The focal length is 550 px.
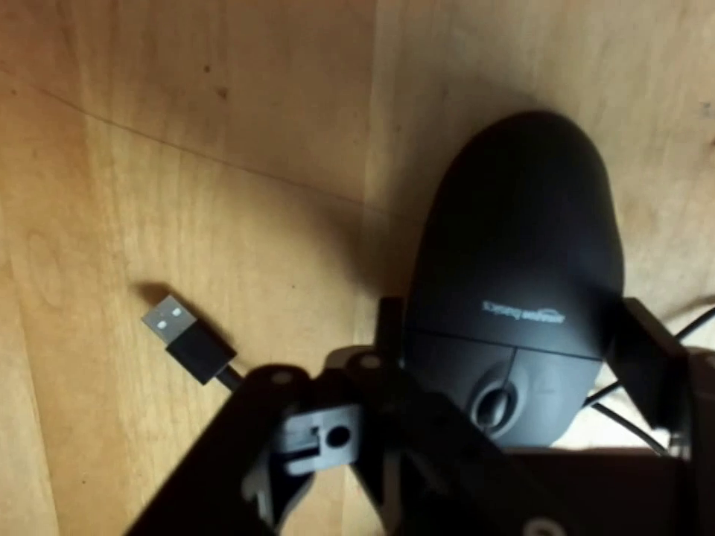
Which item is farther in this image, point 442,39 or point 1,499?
point 1,499

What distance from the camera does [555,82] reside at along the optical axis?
0.15 m

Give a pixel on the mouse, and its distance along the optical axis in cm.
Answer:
(523, 223), 13.8 cm

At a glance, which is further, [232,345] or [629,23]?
[232,345]

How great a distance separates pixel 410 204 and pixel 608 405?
0.10 m

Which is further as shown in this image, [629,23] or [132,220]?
[132,220]

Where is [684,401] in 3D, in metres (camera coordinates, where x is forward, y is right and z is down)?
(0.100, 0.063, 0.026)

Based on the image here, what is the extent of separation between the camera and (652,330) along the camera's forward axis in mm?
133

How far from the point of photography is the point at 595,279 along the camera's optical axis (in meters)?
0.14

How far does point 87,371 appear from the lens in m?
0.20

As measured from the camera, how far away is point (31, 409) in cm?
20.8

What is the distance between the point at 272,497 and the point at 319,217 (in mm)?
92

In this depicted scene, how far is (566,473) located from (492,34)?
0.385ft

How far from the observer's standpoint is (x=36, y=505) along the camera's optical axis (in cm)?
22.4

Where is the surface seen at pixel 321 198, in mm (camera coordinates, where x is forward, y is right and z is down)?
(171, -11, -22)

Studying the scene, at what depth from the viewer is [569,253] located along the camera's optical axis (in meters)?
0.14

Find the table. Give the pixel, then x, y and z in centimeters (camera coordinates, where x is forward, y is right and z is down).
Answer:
(221, 202), at (17.4, -4.2, -2.0)

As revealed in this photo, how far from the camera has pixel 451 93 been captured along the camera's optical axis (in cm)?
15.7

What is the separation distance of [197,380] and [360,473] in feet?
0.32
